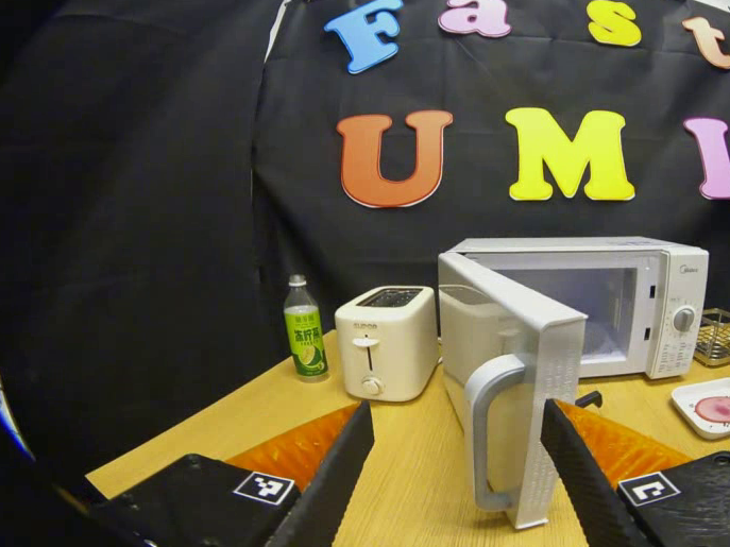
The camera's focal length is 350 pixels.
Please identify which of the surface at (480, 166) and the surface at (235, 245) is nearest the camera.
The surface at (480, 166)
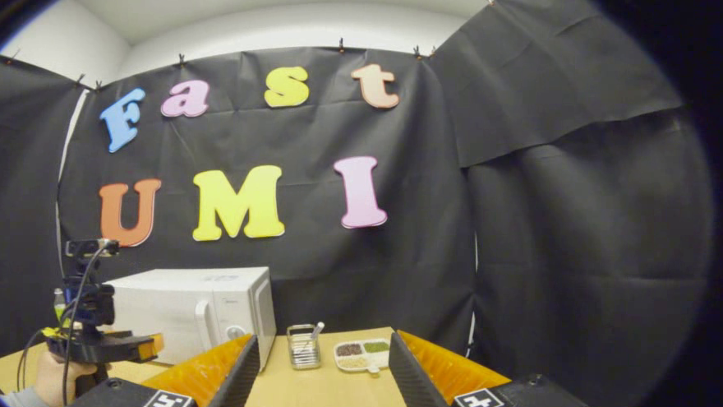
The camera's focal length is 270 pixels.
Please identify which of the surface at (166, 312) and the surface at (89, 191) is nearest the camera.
The surface at (166, 312)
